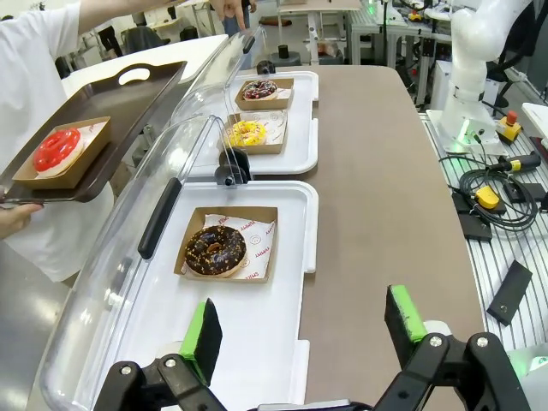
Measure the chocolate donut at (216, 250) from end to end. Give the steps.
Physical span ≈ 9.0 cm
Edges: (186, 247), (245, 253)
Apparent span = √((245 - 186)² + (253 - 247)²) = 59 px
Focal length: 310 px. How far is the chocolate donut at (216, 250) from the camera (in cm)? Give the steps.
Distance = focal length · physical span / apparent span = 310 · 9.0 / 59 = 47.3 cm
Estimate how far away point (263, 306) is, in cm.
41.4
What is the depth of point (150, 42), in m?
3.036
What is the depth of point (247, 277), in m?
0.445
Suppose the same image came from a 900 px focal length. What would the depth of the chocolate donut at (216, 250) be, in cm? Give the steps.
Distance = focal length · physical span / apparent span = 900 · 9.0 / 59 = 137.3 cm
